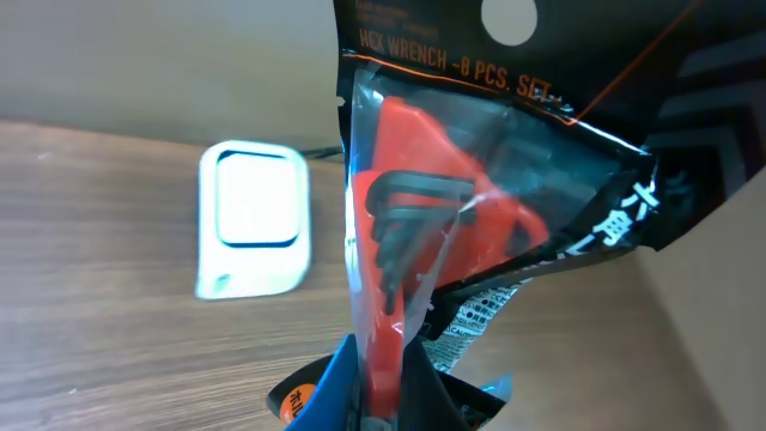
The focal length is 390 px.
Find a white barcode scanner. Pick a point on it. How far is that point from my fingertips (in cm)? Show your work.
Where the fingertips would meet: pixel (379, 353), depth ≈ 9.5 cm
White barcode scanner: pixel (254, 172), depth ≈ 33.8 cm
Forward = object depth - fingertip depth = 33.8 - 9.5 = 24.3 cm
Right of the fingertips ≈ -11.2 cm
Down from the fingertips ≈ -7.2 cm
Distance = √(forward² + right² + down²) = √(24.3² + (-11.2)² + (-7.2)²) = 27.7 cm
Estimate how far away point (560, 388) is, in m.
0.51
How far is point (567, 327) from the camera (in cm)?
57.3
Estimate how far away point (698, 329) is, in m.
0.70
